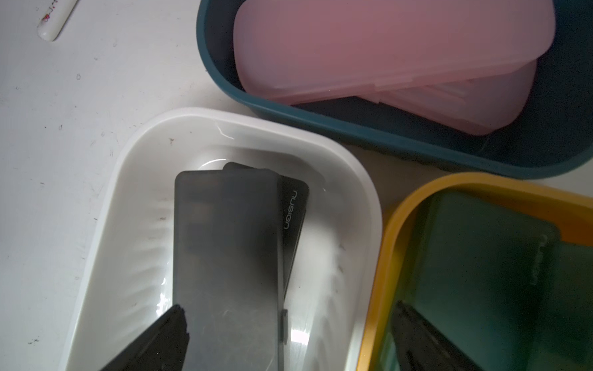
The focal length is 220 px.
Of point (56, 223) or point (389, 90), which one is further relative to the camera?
point (56, 223)

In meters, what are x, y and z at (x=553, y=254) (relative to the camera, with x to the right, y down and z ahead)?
(0.141, 0.036, 0.128)

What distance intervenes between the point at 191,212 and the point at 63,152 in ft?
0.555

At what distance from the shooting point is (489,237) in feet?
0.429

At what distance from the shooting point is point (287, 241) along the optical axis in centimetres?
16.1

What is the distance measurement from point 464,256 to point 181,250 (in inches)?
6.60

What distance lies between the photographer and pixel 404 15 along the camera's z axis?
0.162 metres

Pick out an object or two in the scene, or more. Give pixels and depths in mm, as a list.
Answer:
- yellow tub (388, 233): 125 mm
- blue tub (418, 149): 129 mm
- white tub (244, 121): 134 mm

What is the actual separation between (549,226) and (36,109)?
405 millimetres

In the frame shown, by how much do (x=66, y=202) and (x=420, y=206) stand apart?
29.4cm

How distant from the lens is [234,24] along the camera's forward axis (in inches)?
6.44

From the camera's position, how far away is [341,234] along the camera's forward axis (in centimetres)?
17.5

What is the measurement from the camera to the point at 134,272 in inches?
6.26

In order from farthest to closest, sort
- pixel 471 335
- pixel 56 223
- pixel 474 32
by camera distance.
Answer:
1. pixel 56 223
2. pixel 474 32
3. pixel 471 335

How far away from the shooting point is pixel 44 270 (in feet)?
0.631

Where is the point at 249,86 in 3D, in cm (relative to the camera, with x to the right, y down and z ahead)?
(-3.4, -6.7, 16.3)

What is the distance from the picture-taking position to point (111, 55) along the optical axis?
0.207m

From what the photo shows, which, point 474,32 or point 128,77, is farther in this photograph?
point 128,77
